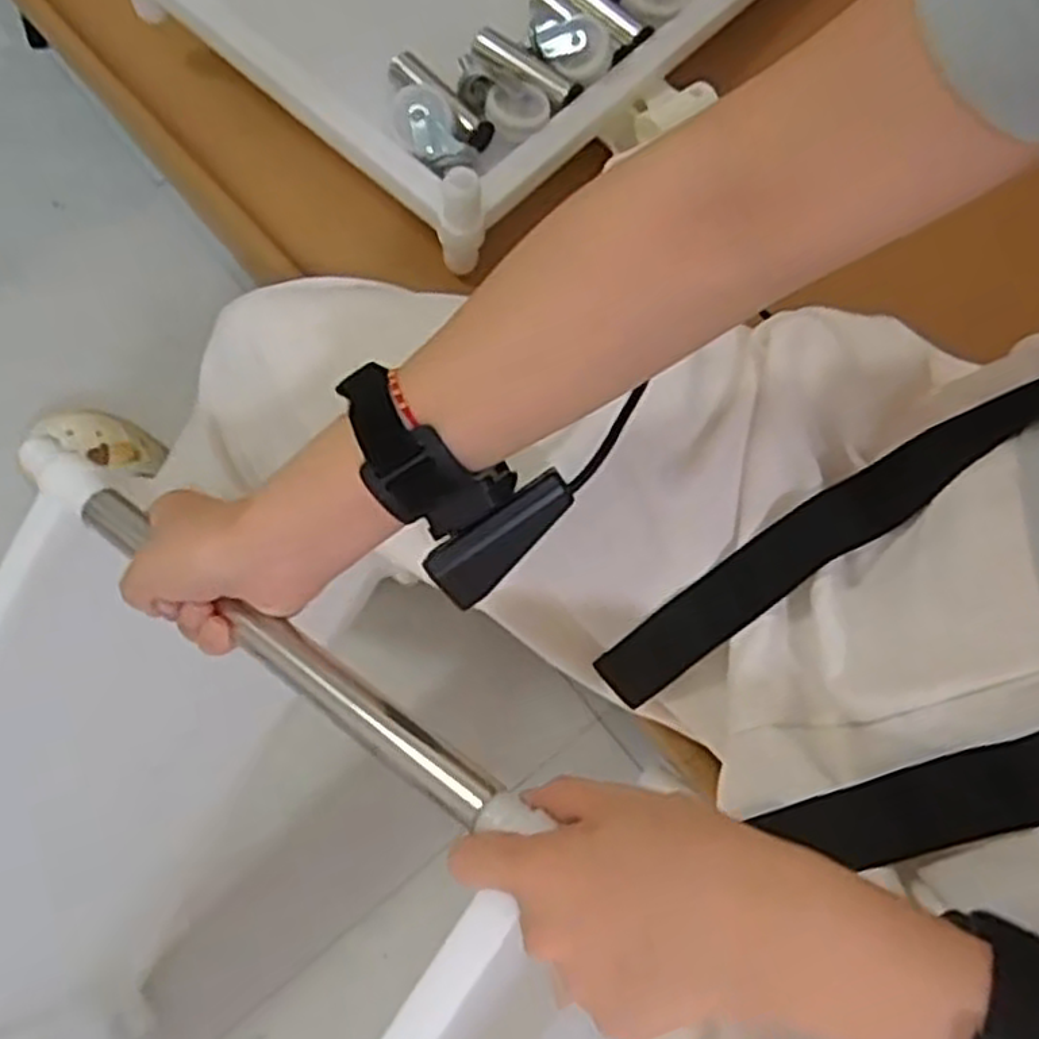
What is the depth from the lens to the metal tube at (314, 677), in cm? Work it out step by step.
Opposite edges: (90, 495), (483, 809)
Physical span parallel to the image plane ≈ 22.1 cm
Span in the image = √((483 − 90)² + (809 − 495)²) = 503 px
Focal length ≈ 920 px
Depth = focal length × physical span / span in the image = 920 × 22.1 / 503 = 40.4 cm
